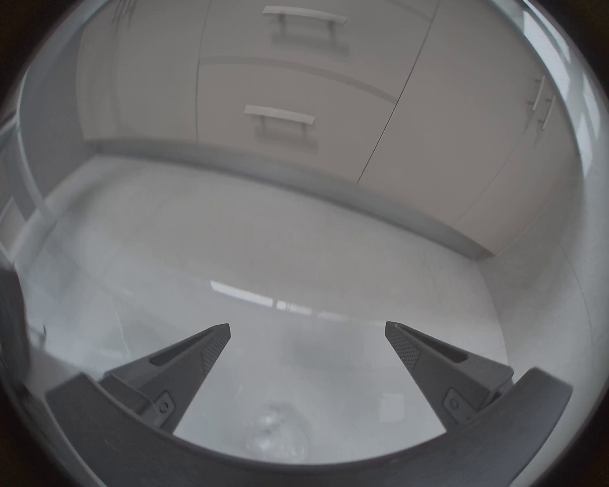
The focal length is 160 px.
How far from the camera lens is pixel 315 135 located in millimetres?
330

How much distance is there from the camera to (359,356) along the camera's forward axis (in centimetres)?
24.1

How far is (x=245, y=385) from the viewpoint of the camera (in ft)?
0.580

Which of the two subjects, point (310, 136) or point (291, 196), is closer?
point (310, 136)

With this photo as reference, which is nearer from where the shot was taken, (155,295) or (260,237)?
(155,295)

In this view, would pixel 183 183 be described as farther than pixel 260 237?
Yes

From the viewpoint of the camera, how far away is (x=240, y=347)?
0.689 ft

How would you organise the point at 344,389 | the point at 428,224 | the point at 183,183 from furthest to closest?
the point at 428,224
the point at 183,183
the point at 344,389

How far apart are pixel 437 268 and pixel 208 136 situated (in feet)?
2.656

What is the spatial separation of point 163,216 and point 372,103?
1.734ft

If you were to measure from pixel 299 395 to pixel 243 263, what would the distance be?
9.50 inches

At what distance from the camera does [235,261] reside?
300 mm

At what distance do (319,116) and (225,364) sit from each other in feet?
1.576

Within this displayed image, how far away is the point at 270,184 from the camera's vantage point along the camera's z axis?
0.501 metres

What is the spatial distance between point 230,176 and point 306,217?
285mm

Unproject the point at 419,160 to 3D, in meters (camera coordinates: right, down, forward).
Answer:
(0.282, -0.201, 0.322)

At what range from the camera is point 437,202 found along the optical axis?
0.390 m

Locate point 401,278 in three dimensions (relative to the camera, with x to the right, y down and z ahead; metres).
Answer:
(0.255, 0.090, 0.388)

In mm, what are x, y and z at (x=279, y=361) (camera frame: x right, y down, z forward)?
(-37, 176, 211)

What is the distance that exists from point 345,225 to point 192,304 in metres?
0.413

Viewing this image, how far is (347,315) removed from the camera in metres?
0.288

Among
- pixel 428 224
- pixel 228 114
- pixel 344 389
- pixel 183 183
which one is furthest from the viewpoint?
pixel 428 224

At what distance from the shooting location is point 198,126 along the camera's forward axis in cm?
32.4
